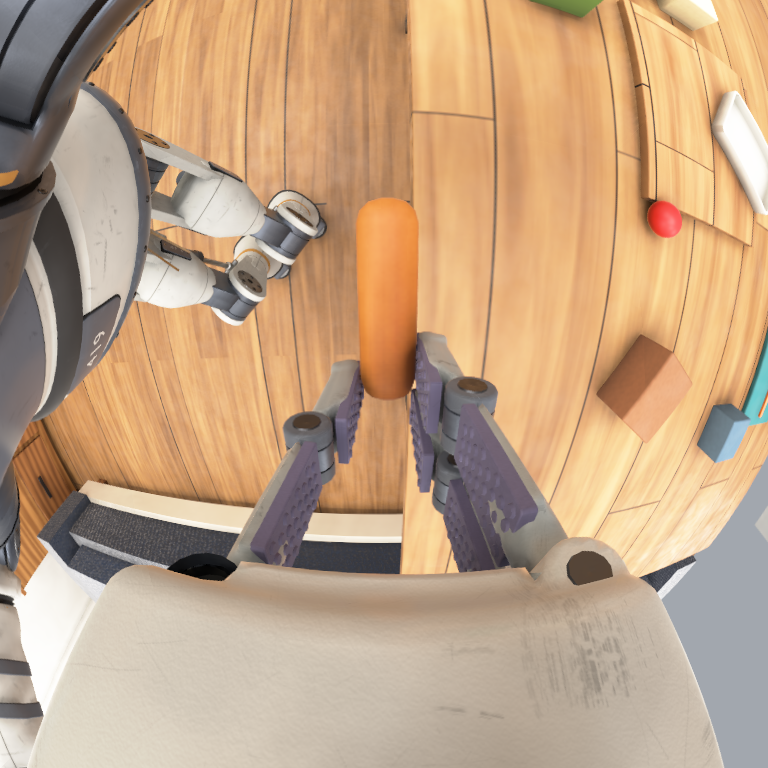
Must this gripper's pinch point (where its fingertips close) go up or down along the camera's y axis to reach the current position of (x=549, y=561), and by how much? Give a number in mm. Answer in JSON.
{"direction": "down", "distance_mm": 20}

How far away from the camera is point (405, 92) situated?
0.73 m

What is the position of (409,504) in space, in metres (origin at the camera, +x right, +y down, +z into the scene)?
(0.029, 0.136, 0.358)

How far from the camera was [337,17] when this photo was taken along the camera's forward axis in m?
0.59

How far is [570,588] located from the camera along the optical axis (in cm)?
3.4

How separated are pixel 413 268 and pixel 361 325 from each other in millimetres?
28

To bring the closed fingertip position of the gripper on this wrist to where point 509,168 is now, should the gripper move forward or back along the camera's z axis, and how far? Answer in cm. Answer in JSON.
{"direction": "forward", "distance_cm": 7.9}

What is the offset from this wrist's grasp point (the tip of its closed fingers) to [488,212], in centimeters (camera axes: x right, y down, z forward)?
(8.0, -14.0, 9.6)

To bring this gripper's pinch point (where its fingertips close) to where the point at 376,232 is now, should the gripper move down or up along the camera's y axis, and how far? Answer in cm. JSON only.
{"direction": "up", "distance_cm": 5.5}

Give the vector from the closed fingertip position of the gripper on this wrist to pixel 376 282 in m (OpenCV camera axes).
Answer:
(-0.004, -0.040, -0.022)

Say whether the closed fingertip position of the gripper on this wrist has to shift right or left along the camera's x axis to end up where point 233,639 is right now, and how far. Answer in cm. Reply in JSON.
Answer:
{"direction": "left", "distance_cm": 1.8}

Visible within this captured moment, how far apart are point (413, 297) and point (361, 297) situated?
0.02 m

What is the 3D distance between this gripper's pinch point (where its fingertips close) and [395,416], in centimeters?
109.4

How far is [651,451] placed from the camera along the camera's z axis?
0.34m

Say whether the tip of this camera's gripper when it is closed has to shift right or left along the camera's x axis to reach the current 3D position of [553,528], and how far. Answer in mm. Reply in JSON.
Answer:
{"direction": "right", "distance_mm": 29}

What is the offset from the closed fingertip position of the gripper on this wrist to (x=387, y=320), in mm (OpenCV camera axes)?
(0, -28, -17)

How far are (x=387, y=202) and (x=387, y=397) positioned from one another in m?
0.07

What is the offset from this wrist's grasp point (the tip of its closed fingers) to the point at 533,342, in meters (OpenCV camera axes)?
(0.132, -0.043, 0.144)

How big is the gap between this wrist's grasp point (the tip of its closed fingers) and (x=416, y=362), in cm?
1.8

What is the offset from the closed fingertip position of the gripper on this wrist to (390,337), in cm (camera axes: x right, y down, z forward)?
(0.1, -2.2, -1.4)
